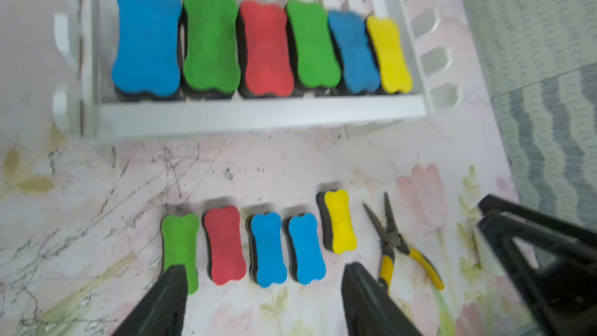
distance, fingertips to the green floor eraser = 19.4 centimetres.
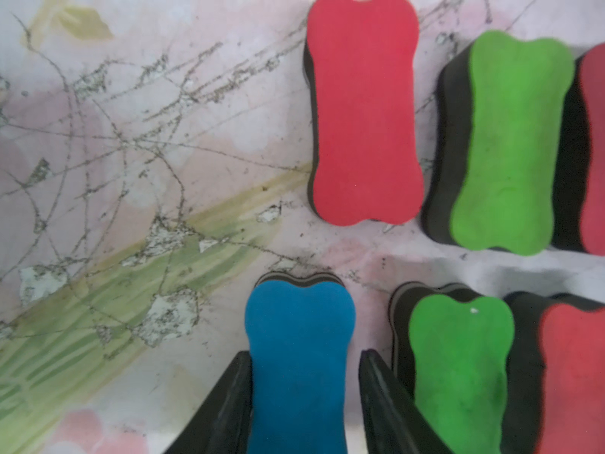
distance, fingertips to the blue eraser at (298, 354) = 1.1 centimetres.
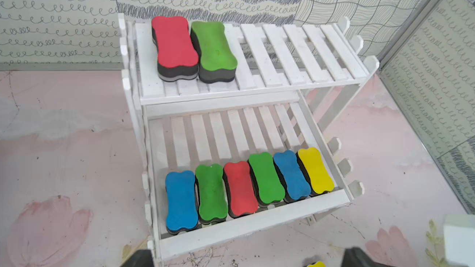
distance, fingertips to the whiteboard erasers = 25.7 centimetres.
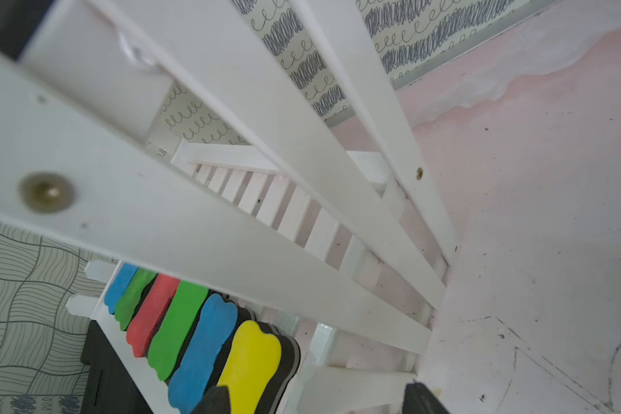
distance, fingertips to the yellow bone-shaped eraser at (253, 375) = 7.6 centimetres.
